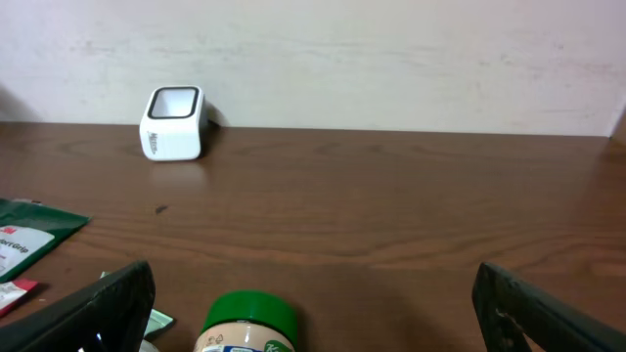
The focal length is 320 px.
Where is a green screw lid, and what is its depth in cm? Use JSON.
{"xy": [252, 306], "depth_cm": 20.5}
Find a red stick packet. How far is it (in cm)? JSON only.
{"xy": [16, 292], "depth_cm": 27.4}
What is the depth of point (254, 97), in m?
0.599
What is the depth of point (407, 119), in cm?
61.1
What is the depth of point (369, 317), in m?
0.272
